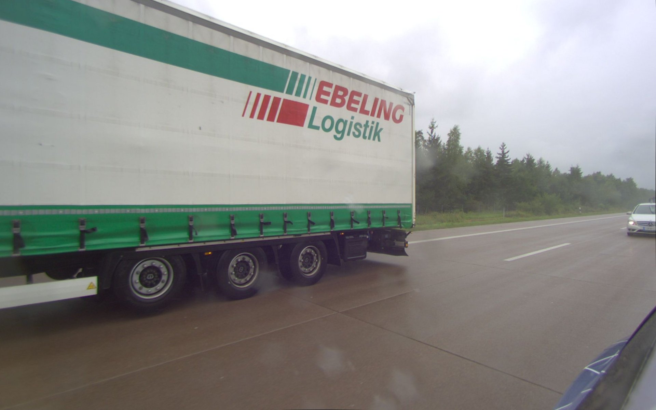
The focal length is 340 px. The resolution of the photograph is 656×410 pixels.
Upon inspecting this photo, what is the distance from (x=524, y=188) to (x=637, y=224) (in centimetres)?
5288

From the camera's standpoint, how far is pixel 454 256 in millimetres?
9191

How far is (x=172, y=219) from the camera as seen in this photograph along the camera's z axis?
452cm

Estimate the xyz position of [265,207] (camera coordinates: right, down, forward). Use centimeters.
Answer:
(-91, 9, 534)

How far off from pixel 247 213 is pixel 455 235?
40.0ft

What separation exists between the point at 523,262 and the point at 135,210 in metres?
8.40

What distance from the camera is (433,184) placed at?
46692 mm

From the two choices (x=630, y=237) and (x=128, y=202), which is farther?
(x=630, y=237)

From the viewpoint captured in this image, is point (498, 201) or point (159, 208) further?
point (498, 201)

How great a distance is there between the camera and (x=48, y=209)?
3.75 meters

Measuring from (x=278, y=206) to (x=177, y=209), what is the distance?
5.15 ft

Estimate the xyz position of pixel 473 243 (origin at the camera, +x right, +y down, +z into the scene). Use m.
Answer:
(5.47, 1.49, 12.41)

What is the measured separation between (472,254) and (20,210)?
9.76 m

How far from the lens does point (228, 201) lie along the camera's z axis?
17.0 feet

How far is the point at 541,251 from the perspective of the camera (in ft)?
33.9

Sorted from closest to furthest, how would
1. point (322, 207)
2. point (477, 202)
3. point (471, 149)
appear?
1. point (322, 207)
2. point (477, 202)
3. point (471, 149)

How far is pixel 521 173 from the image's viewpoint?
6382cm

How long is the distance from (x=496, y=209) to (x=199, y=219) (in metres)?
57.9

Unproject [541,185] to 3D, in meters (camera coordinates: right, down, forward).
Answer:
(45.15, -3.16, 70.45)

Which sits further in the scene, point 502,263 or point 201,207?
point 502,263

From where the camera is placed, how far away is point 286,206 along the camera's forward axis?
5835 mm

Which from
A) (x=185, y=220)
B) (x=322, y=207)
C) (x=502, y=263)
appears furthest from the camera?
(x=502, y=263)

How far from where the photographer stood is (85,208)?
397cm
